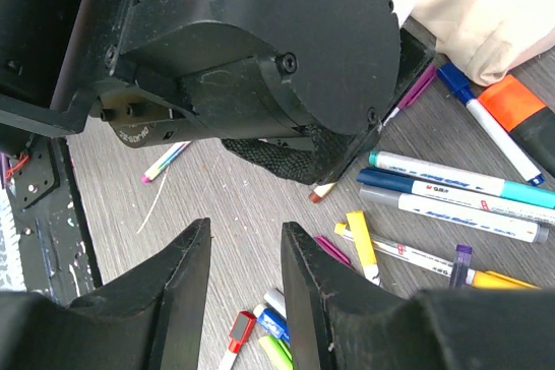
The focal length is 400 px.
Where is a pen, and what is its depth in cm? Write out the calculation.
Location: (455, 80)
Edges: (443, 65), (537, 184)
Span in the image = sqrt((537 - 443)^2 + (184 - 65)^2) = 152 px
True span: about 10.6 cm
Depth = focal length * true span / span in the image = 400 * 10.6 / 152 = 27.9 cm
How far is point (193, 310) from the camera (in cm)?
10.4
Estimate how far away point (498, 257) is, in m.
0.266
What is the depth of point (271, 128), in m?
0.124
